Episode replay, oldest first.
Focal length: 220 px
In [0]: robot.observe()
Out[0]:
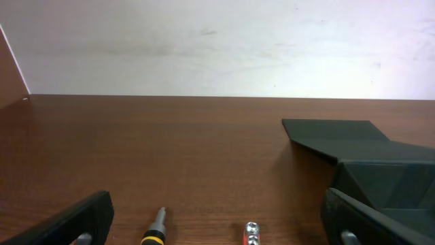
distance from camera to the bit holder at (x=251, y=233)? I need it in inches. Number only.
9.7
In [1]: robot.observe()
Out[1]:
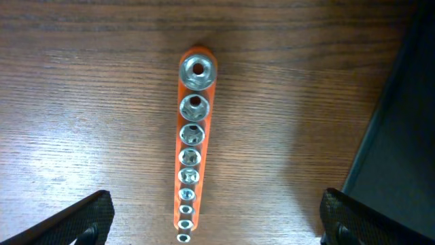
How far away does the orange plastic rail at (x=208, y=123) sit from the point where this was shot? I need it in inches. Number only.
4.5
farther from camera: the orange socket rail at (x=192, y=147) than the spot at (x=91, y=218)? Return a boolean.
true
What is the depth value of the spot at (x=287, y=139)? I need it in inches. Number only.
5.4
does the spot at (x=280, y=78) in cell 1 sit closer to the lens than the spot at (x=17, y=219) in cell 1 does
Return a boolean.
true
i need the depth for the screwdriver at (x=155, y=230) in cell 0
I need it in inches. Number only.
9.6
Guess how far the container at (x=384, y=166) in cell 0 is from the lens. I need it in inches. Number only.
10.3
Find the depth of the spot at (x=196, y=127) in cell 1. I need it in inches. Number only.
4.3
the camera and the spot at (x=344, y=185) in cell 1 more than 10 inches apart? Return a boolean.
false
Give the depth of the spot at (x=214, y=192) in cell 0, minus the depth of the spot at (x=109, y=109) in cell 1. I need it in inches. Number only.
8.1
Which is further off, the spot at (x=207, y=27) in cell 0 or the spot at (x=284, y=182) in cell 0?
spot at (x=207, y=27) in cell 0
